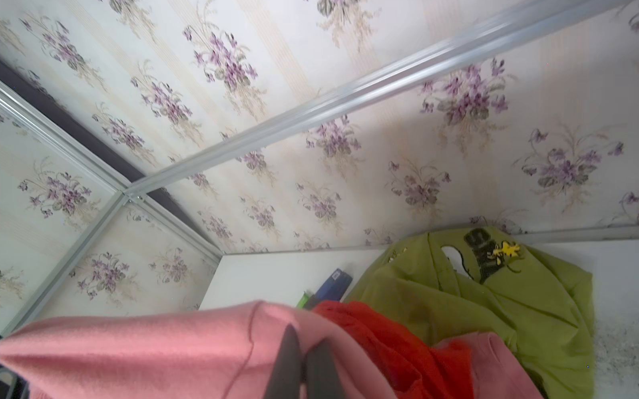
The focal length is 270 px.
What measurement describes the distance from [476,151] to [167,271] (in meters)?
0.920

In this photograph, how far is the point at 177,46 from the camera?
0.464 metres

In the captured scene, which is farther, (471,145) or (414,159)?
(414,159)

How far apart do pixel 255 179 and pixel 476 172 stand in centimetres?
48.7

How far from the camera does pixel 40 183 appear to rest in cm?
62.5

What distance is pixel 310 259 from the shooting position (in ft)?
2.515

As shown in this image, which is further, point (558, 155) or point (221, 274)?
point (221, 274)

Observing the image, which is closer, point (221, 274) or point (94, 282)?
point (94, 282)

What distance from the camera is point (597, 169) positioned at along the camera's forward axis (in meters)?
0.440

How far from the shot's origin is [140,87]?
56.0 centimetres

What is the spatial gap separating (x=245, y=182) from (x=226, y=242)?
0.338 metres

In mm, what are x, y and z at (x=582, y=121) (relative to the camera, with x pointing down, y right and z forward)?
(-102, 360, 393)

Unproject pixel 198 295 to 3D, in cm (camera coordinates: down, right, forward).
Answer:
(32.2, -43.8, 95.7)

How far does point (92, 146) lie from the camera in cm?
73.4

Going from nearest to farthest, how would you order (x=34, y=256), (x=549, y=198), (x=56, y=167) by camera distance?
(x=549, y=198), (x=34, y=256), (x=56, y=167)

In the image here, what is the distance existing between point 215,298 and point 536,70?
0.925 m

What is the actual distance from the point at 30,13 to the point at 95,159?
1.093 ft

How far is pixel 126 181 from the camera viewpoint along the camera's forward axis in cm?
75.7

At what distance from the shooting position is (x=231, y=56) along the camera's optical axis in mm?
454

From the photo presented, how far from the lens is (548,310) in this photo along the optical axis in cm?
41.0

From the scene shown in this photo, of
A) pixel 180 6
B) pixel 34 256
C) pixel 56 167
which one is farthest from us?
pixel 56 167

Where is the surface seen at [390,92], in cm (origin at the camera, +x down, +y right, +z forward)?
(-13.8, 9.6, 37.1)

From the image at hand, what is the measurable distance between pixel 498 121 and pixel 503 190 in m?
0.144
